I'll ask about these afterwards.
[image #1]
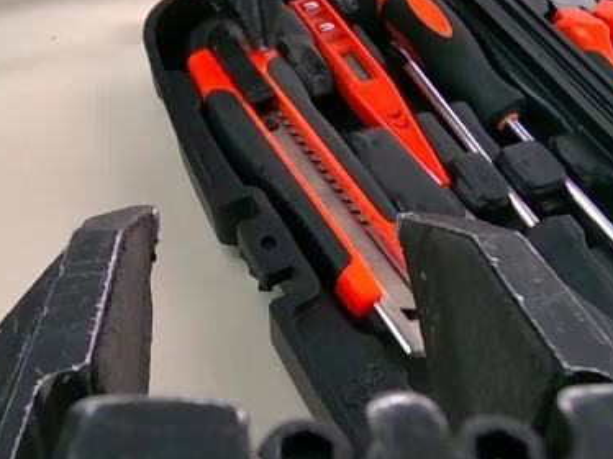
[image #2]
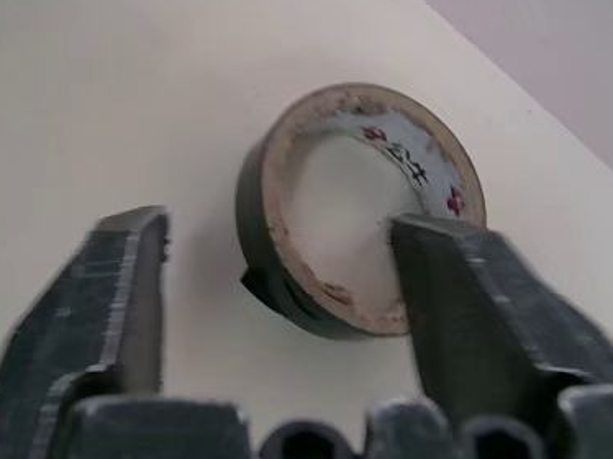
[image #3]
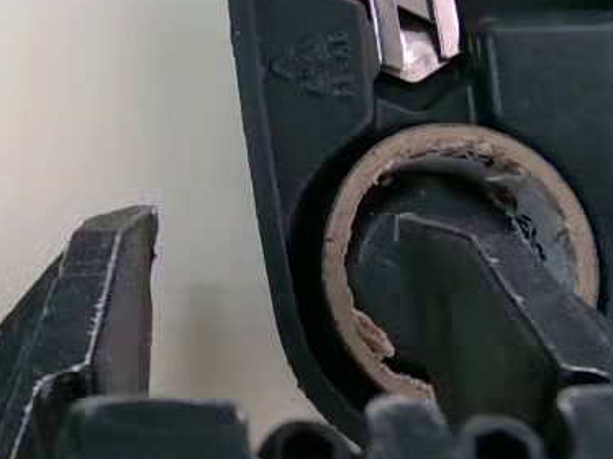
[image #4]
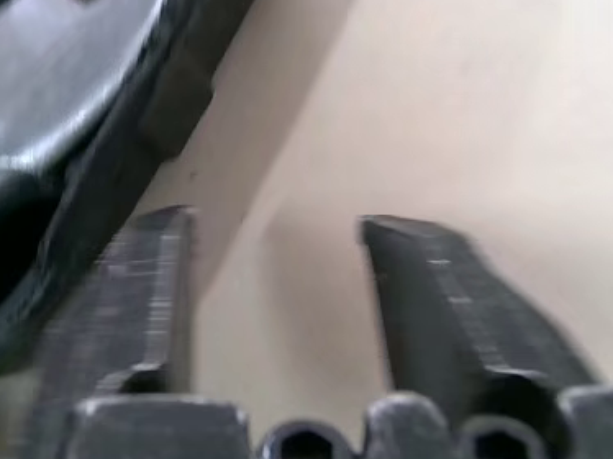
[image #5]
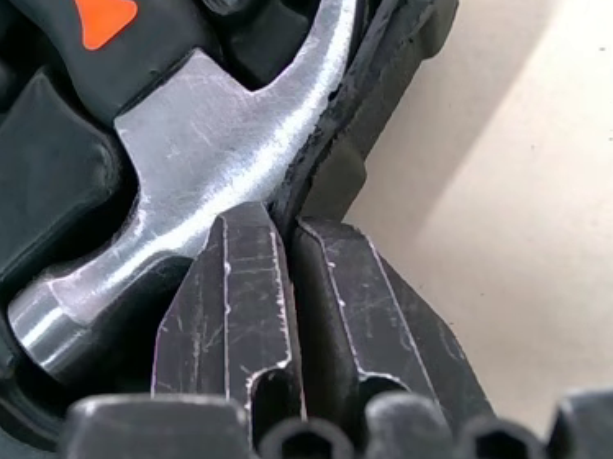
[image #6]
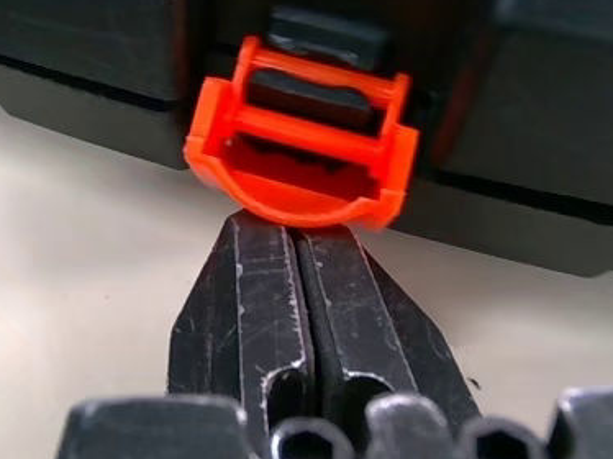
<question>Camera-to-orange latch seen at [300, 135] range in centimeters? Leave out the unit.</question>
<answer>8.1</answer>
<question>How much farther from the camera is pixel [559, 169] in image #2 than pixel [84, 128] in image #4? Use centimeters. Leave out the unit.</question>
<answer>6.1</answer>
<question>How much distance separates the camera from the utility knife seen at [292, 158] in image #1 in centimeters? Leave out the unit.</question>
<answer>21.8</answer>
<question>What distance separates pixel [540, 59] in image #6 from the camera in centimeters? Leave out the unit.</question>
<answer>7.1</answer>
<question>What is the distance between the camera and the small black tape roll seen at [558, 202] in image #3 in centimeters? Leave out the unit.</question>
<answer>12.2</answer>
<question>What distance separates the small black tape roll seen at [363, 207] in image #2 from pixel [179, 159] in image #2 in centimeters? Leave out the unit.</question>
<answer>4.1</answer>
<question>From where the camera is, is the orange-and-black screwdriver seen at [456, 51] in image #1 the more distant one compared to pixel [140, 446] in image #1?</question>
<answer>Yep</answer>
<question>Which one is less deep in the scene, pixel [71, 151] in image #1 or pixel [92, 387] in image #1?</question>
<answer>pixel [92, 387] in image #1</answer>
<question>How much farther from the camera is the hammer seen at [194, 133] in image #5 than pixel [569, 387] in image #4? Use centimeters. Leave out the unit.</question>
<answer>5.4</answer>
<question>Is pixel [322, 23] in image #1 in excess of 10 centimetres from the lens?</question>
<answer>Yep</answer>
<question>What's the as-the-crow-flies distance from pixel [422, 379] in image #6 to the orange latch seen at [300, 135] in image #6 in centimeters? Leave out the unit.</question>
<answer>3.3</answer>
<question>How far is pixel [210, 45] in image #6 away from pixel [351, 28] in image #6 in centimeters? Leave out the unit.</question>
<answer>2.1</answer>
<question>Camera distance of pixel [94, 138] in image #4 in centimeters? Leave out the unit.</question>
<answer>10.8</answer>
